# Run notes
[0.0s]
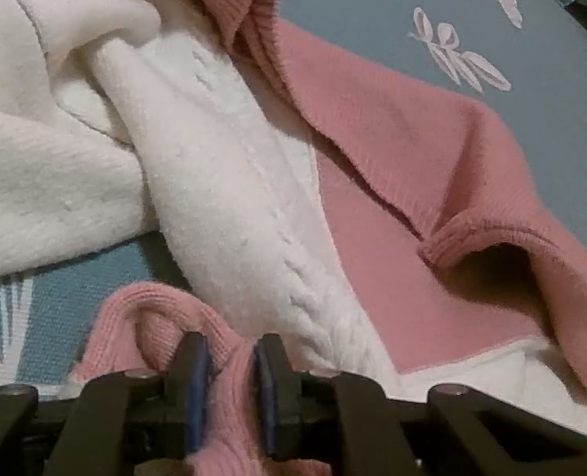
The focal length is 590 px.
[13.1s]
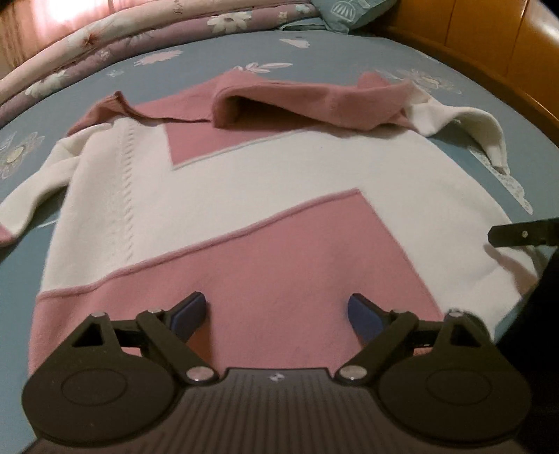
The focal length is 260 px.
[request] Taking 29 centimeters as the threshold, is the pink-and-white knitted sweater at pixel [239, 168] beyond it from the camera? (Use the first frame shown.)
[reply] no
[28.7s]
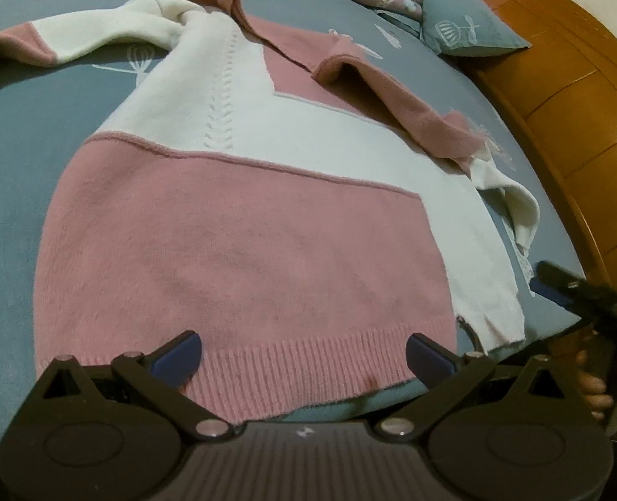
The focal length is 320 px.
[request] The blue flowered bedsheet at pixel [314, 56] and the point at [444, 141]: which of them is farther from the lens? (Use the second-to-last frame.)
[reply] the blue flowered bedsheet at pixel [314, 56]
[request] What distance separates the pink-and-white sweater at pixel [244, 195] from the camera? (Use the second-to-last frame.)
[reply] about 20.5 centimeters
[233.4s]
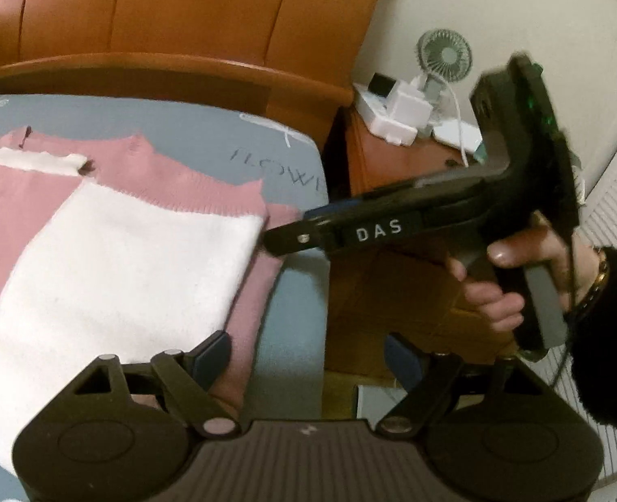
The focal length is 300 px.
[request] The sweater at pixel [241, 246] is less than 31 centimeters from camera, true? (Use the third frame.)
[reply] yes
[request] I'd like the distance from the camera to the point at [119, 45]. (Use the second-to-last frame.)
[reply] about 19.0 centimeters
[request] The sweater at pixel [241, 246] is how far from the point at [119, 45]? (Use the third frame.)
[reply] about 21.7 centimeters
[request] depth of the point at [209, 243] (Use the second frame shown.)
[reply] about 17.7 centimeters
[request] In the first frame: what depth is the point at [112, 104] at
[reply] about 18.5 centimeters
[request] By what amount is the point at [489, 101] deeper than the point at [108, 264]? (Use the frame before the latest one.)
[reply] about 76.4 centimeters
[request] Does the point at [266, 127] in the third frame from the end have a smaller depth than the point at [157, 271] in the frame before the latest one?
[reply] no
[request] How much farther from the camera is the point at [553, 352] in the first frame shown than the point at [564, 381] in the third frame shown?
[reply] 23.4 centimeters
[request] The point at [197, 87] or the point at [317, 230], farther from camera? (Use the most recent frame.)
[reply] the point at [197, 87]
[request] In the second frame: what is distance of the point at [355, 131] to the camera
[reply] about 26.5 centimeters
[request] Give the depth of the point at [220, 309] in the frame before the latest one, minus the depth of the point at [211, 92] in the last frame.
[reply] -20.9 centimeters
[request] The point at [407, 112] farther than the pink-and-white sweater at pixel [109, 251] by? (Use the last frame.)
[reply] about 23.7 centimeters
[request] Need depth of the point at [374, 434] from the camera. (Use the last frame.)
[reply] about 5.7 centimeters
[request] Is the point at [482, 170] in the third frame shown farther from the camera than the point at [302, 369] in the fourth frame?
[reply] yes
